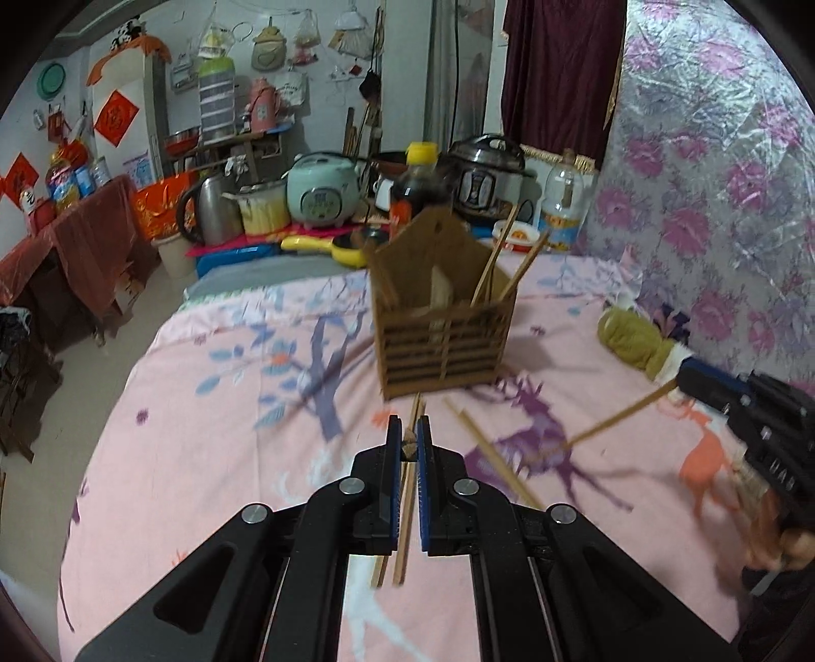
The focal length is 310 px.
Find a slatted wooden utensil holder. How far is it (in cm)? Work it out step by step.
Location: (428, 348)
Edges: (426, 208), (456, 387)
Apparent span = sqrt((456 - 426)**2 + (387 - 208)**2) = 181 px
Physical span ~ 20.2 cm
Depth = focal length * physical span / apparent span = 310 * 20.2 / 181 = 34.6 cm
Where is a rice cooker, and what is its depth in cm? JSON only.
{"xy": [321, 189], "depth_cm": 74.4}
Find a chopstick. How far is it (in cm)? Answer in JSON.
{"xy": [490, 260], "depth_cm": 33.2}
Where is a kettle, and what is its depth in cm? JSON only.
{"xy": [219, 224], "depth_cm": 76.8}
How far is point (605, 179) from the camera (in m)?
0.574
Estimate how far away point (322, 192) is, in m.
0.749
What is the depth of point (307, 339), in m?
0.436
